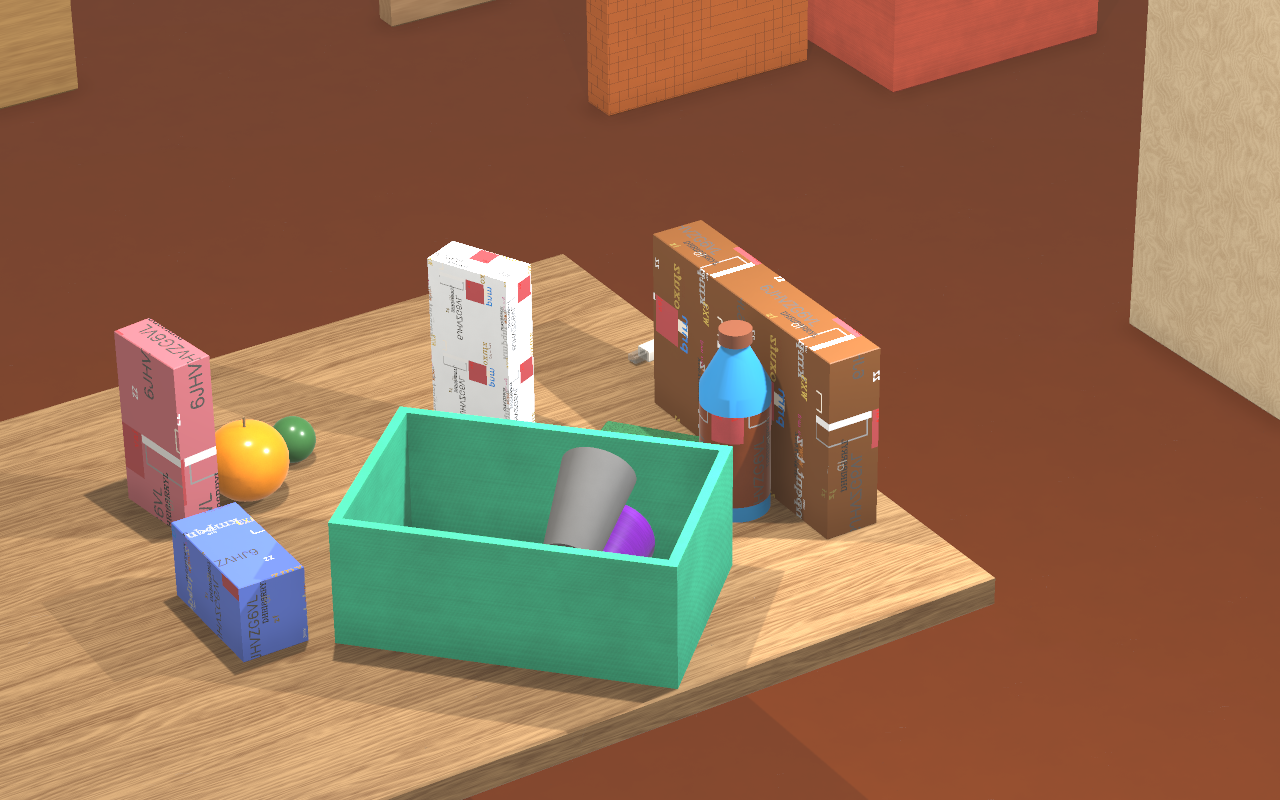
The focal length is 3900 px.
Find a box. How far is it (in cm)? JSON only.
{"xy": [481, 333], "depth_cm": 352.1}
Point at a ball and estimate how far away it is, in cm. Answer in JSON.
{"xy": [297, 437], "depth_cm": 354.6}
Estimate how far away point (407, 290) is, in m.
5.371
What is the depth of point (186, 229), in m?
5.538
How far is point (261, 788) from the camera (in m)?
3.128
